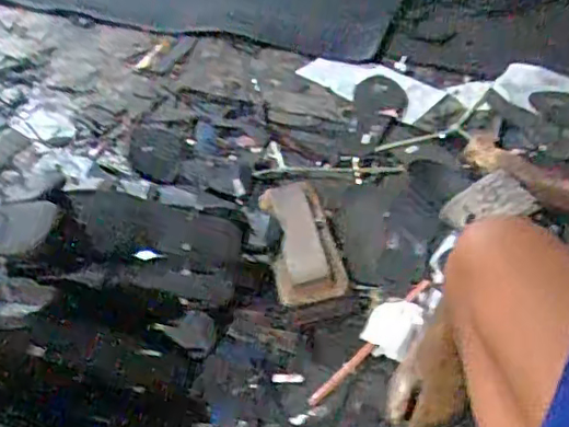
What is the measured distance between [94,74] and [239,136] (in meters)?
0.384

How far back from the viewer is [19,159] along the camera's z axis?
1086 millimetres

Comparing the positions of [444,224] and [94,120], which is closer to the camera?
[444,224]

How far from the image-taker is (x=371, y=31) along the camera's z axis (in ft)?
4.082

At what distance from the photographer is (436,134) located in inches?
44.29

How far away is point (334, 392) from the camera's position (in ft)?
2.433

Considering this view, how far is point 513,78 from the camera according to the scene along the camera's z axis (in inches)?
45.66

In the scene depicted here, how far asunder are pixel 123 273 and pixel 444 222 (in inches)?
18.29

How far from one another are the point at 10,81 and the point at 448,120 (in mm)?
855

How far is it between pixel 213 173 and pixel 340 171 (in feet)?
0.699

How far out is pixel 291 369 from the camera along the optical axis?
76.3 cm

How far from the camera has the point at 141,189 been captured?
90.2 cm

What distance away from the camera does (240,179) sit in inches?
39.43

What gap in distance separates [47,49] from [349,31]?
64.6 centimetres

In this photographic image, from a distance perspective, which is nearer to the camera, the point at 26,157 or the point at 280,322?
the point at 280,322

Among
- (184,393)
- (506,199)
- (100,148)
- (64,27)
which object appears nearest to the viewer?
(184,393)

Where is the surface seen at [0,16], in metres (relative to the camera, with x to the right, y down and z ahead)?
(-0.632, -0.437, 1.398)

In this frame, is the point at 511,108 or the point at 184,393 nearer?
the point at 184,393

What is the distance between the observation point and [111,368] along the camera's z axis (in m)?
0.714

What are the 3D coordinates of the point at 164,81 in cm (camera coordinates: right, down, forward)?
(-22.9, -25.2, 119.6)

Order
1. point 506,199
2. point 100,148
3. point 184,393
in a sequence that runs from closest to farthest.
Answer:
point 184,393, point 506,199, point 100,148

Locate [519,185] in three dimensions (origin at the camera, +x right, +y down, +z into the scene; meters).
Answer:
(0.346, -0.041, 0.916)

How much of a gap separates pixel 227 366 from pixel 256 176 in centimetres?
36.4
